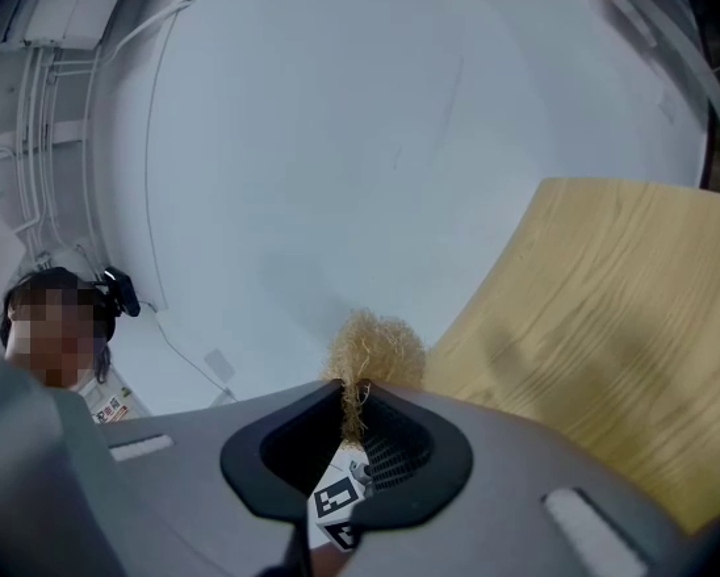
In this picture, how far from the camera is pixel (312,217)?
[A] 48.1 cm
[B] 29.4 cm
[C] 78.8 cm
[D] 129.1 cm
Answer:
A
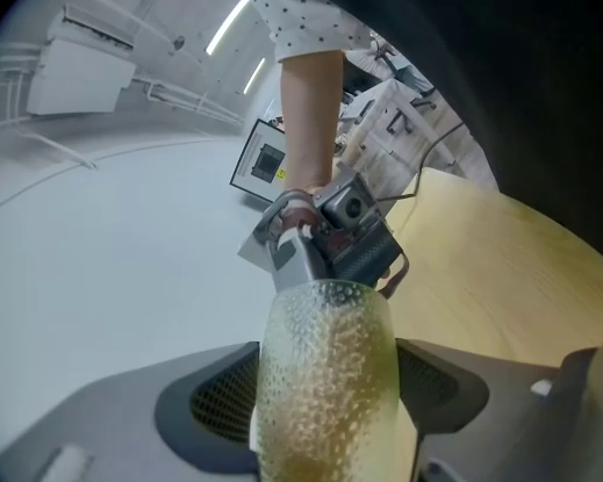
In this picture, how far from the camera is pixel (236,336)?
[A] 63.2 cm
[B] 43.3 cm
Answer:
B
